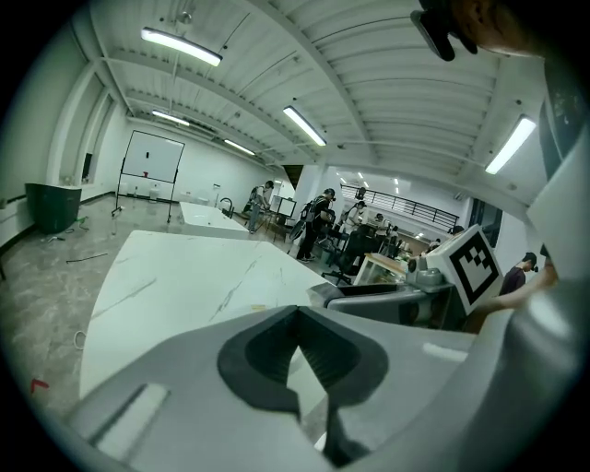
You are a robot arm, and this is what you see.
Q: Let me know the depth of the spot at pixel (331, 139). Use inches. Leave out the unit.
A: 113.7
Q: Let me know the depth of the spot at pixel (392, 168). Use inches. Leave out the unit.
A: 103.1
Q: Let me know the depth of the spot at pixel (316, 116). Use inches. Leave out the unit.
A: 87.3
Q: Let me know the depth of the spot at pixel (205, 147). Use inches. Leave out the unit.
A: 152.8
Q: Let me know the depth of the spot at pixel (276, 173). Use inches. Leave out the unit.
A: 206.3
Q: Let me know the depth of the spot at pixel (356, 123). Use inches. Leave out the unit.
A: 71.0
